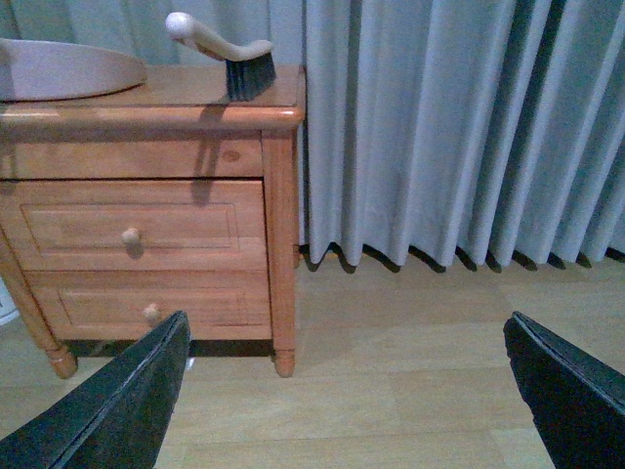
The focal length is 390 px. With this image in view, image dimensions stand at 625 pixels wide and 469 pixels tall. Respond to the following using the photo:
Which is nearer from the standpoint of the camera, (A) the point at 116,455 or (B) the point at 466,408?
(A) the point at 116,455

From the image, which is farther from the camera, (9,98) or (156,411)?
(9,98)

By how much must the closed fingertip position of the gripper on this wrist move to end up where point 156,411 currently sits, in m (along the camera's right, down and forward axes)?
(-0.042, 0.015, -0.016)

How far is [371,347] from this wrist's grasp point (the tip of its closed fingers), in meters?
0.762

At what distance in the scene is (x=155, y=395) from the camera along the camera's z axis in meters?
0.084

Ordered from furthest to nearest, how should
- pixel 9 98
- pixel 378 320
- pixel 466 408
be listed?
1. pixel 378 320
2. pixel 466 408
3. pixel 9 98

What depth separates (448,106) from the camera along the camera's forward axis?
0.802 m

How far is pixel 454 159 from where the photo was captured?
0.843 m

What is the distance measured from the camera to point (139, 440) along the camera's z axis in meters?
0.079

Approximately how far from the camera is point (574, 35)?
72.7 cm

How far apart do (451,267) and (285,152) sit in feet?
2.367

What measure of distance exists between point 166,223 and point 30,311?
29.5 centimetres

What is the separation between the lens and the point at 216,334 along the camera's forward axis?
0.654 meters

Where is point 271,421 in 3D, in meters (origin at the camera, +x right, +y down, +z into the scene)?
(-0.070, 0.313, 0.665)

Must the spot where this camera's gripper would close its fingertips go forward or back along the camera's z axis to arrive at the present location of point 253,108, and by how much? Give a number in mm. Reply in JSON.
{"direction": "forward", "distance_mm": 359}

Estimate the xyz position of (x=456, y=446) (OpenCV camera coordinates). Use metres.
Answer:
(0.236, 0.340, 0.634)

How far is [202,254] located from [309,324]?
15.06 inches

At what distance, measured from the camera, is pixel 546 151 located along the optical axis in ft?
2.779

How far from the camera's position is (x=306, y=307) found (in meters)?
0.930

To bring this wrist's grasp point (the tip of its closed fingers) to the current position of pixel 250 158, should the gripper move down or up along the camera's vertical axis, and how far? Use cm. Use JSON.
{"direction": "up", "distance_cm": 12.6}

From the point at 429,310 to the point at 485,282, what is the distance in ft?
0.641

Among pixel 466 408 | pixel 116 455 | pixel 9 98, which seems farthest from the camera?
pixel 466 408

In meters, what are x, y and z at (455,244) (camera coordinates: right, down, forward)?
(0.346, 0.014, 0.941)

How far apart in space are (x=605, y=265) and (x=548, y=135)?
47.2cm

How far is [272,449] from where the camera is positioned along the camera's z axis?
62.1 cm

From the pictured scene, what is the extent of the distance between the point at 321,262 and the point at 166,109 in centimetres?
68.6

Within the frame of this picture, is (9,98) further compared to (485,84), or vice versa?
(485,84)
